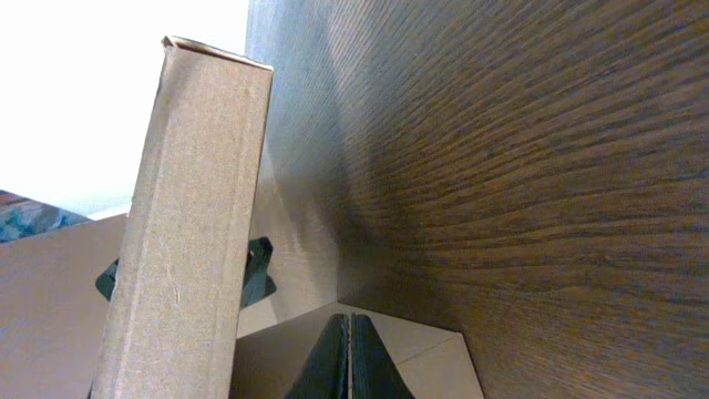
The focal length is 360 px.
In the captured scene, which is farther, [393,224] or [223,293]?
[393,224]

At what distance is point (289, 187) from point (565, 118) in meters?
0.305

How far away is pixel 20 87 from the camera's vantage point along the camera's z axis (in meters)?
0.339

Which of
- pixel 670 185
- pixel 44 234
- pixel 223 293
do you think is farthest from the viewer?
pixel 44 234

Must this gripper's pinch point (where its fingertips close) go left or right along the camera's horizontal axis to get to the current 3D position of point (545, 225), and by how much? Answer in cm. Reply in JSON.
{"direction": "right", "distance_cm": 5.4}

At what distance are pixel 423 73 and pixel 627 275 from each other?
3.41 inches

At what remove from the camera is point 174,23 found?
324 millimetres

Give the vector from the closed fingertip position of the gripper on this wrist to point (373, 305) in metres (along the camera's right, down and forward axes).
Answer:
(0.015, 0.037, 0.146)

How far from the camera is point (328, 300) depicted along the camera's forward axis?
0.351m

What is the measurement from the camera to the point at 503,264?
119mm

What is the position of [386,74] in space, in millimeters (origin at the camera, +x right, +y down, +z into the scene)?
(15, -52, 152)

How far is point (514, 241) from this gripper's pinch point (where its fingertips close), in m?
0.058

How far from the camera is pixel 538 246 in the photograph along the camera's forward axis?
0.103 meters

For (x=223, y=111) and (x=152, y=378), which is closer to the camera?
(x=152, y=378)

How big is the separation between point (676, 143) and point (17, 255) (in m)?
1.099

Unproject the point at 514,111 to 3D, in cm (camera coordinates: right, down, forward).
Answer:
(4.5, -2.4, 9.8)

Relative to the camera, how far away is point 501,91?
0.100 meters

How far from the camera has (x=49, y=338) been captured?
76.3 centimetres

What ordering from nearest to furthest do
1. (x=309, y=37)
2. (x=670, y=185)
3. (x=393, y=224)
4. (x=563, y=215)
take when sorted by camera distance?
(x=670, y=185), (x=563, y=215), (x=393, y=224), (x=309, y=37)

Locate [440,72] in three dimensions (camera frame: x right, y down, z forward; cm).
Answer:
(3.0, -4.2, 12.1)

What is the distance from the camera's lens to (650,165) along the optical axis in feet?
0.237

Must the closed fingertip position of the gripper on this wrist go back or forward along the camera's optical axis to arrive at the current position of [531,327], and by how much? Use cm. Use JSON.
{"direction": "forward", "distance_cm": 2.0}

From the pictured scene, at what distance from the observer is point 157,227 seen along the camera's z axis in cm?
11.5

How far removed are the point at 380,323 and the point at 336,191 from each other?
9.0 cm

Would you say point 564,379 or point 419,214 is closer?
point 564,379

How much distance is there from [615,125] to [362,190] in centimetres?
14.0
